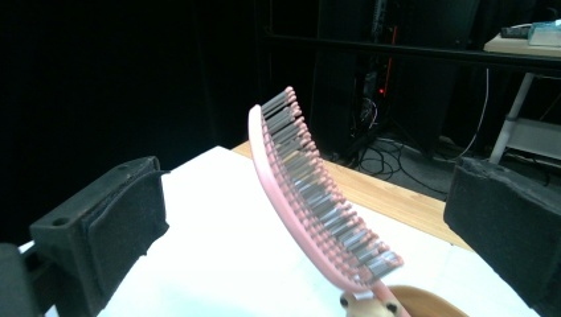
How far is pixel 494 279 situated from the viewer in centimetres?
27.9

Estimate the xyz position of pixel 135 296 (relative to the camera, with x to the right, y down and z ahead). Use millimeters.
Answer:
(-141, 135, 278)

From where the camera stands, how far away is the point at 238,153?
537 millimetres

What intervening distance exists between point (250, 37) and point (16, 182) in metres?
1.023

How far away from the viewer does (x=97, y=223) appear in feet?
0.197

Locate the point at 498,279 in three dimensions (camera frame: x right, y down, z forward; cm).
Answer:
(21.3, 11.8, 27.9)

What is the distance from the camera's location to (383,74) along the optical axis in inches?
74.01

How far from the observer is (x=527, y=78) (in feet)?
3.879

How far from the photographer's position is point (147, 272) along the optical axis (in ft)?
0.987

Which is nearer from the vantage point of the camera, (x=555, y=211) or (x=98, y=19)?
(x=555, y=211)

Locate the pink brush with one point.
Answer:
(311, 204)

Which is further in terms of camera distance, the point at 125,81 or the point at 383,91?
the point at 383,91

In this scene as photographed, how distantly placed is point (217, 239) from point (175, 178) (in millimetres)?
157

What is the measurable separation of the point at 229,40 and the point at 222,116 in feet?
1.191

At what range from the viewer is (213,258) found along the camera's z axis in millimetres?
315

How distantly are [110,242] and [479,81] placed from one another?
166.5cm

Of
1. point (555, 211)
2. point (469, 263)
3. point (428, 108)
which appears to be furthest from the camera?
point (428, 108)

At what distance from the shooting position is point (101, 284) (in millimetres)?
62
